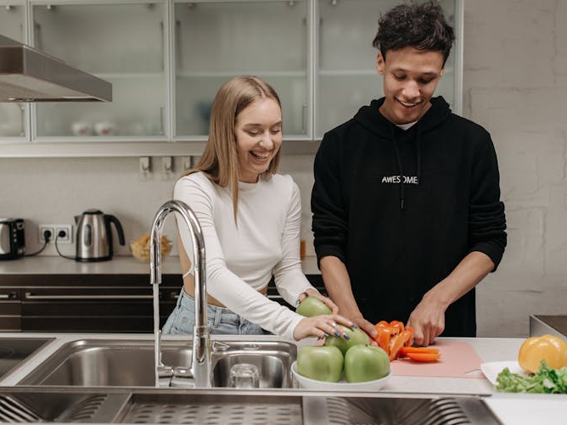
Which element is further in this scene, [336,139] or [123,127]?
[123,127]

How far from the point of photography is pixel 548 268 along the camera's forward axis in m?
3.28

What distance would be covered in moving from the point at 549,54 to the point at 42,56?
281 cm

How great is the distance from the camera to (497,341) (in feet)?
5.27

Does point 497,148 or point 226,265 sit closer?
point 226,265

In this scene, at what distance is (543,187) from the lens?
3.25 meters

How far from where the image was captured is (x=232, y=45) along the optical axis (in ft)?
10.1

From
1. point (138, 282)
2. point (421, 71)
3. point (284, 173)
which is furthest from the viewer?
point (284, 173)

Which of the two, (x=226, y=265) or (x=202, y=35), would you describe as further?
(x=202, y=35)

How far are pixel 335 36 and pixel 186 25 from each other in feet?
2.43

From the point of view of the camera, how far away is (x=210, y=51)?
3.07 m

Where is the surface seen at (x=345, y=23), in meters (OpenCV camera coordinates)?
(0.31, -0.93, 3.02)

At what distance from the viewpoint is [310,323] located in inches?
52.1

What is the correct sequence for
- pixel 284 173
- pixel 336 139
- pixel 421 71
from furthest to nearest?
pixel 284 173 → pixel 336 139 → pixel 421 71

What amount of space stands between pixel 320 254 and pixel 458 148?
0.53m

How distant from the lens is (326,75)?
3.04m

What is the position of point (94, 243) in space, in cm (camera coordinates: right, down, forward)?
(-98, 16, 319)

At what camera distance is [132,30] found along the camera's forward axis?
10.1 ft

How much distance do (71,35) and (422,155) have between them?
2072 mm

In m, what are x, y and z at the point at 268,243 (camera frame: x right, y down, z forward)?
(-0.04, 0.09, 1.77)

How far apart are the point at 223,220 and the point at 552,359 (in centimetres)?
89

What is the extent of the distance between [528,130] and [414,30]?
188 centimetres

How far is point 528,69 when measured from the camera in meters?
3.20
